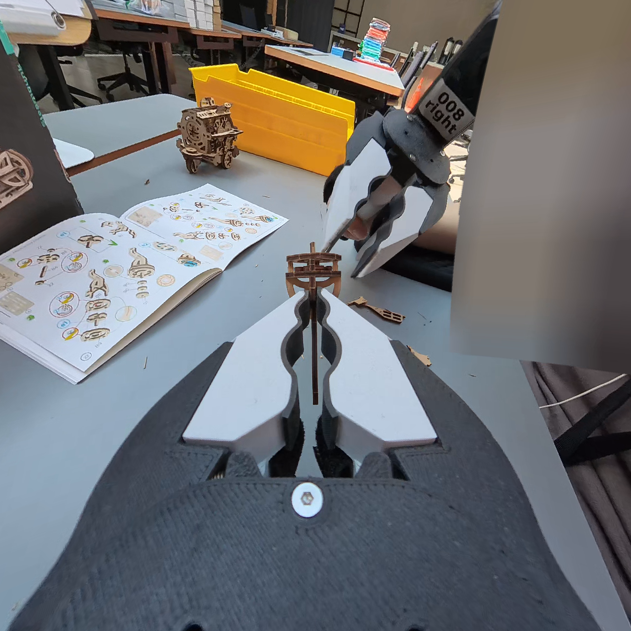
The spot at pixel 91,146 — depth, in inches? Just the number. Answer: 15.9
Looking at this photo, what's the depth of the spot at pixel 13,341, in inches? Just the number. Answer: 7.3
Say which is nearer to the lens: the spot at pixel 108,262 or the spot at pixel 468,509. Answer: spot at pixel 468,509
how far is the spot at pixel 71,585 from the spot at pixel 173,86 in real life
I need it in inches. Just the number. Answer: 199.1
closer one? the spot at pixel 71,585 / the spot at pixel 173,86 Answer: spot at pixel 71,585
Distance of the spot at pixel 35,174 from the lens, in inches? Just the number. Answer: 9.1
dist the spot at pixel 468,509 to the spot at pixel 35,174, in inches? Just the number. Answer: 14.3
